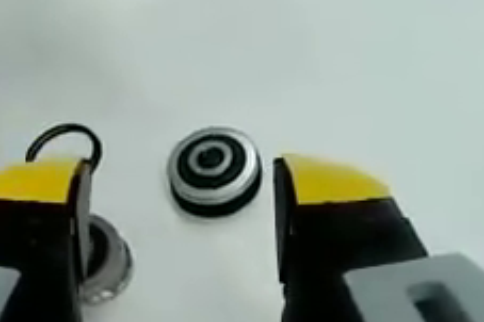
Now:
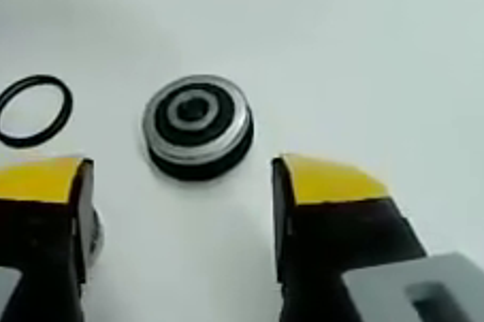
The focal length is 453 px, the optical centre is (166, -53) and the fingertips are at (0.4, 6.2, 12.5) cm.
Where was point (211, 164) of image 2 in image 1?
[226, 203]
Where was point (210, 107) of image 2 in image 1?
[225, 155]
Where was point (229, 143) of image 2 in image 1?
[242, 186]
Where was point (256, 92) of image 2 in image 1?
[265, 131]
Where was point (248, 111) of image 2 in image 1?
[258, 159]
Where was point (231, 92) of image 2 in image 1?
[243, 142]
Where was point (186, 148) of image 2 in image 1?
[205, 190]
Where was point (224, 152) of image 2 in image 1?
[238, 193]
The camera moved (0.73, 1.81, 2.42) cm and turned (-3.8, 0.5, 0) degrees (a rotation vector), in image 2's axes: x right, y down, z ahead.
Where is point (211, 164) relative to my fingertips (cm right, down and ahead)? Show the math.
In image 1: (226, 203)
Lens distortion: too large to triangulate
Depth by eye ≈ 15.2 cm
Right of the camera ≈ 1.7 cm
Down from the camera ≈ 7.9 cm
Offset = (right, down, depth) - fingertips = (1.7, 7.9, 15.2) - (0.4, 6.2, 12.5) = (1.3, 1.7, 2.7) cm
If I closed now, would that point be between the fingertips? no
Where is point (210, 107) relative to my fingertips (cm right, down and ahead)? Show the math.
In image 1: (225, 155)
Lens distortion: too large to triangulate
Depth by eye ≈ 16.6 cm
Right of the camera ≈ 1.7 cm
Down from the camera ≈ 6.1 cm
Offset = (right, down, depth) - fingertips = (1.7, 6.1, 16.6) - (0.4, 6.2, 12.5) = (1.3, -0.1, 4.1) cm
If I closed now, would that point be between the fingertips? no
